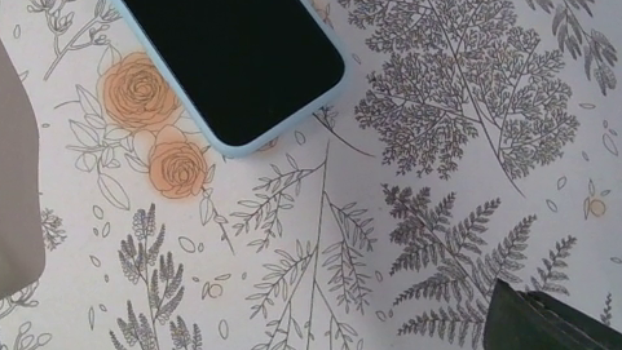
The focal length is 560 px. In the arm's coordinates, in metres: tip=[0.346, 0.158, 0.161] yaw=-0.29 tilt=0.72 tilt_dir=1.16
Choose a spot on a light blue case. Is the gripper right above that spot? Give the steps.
Light blue case: pixel (233, 150)
Where the gripper would land: (223, 304)
Gap right in the image ≈ 0.003 m
Gap up in the image ≈ 0.066 m
Image right, in the arm's axes = (cos(yaw), sin(yaw)) = (cos(-0.29), sin(-0.29)) = (0.958, -0.286)
Image up, in the arm's axes = (-sin(yaw), cos(yaw)) = (0.286, 0.958)
Move = gap right * image right + gap up * image up = 0.003 * (0.958, -0.286) + 0.066 * (0.286, 0.958) = (0.022, 0.062) m
New position = tip + move = (0.346, 0.158) + (0.022, 0.062) = (0.368, 0.220) m
Length of the move = sqrt(0.022^2 + 0.062^2) = 0.066 m
Lined up (within 0.02 m)? 0.066 >= 0.02, so no
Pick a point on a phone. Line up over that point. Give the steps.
Phone: pixel (245, 51)
Where the gripper would land: (223, 304)
Gap right in the image ≈ 0.008 m
Gap up in the image ≈ 0.112 m
Image right, in the arm's axes = (cos(yaw), sin(yaw)) = (cos(-0.29), sin(-0.29)) = (0.958, -0.286)
Image up, in the arm's axes = (-sin(yaw), cos(yaw)) = (0.286, 0.958)
Move = gap right * image right + gap up * image up = 0.008 * (0.958, -0.286) + 0.112 * (0.286, 0.958) = (0.040, 0.105) m
New position = tip + move = (0.346, 0.158) + (0.040, 0.105) = (0.386, 0.263) m
Length of the move = sqrt(0.040^2 + 0.105^2) = 0.112 m
Lined up already (within 0.02 m)? 0.112 >= 0.02, so no
